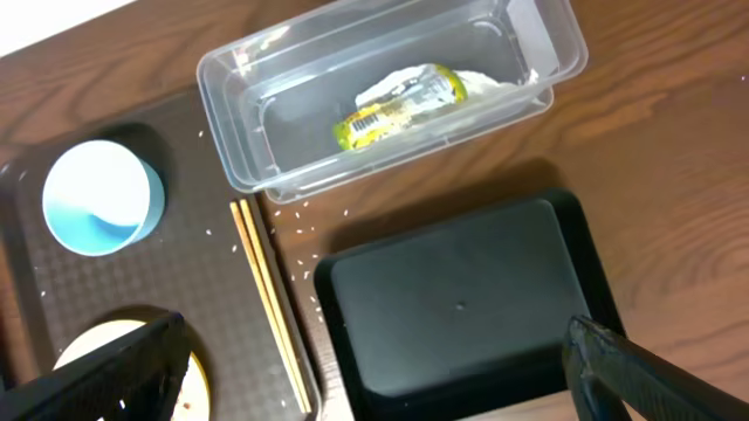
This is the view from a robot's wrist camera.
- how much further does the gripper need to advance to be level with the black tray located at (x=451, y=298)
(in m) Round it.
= 0.25
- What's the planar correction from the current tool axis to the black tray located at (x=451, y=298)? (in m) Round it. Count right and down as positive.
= 0.08, 0.18
